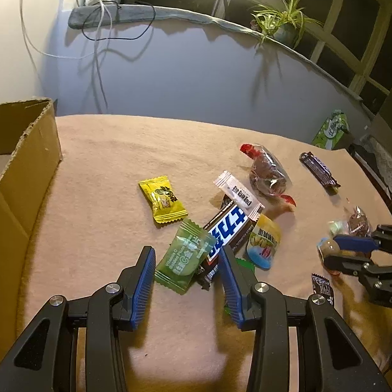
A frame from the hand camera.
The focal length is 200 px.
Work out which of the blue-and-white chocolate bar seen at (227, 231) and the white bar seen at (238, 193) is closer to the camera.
I'd say the blue-and-white chocolate bar.
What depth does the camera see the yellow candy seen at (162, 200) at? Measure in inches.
About 5.9 in from the camera.
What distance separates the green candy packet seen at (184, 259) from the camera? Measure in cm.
Maybe 11.5 cm.
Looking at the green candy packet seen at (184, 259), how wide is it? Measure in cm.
I'd put it at 2.2 cm.
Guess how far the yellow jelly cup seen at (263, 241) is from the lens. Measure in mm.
139 mm from the camera.
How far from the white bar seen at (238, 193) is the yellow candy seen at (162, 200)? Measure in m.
Around 0.064 m, point to point.
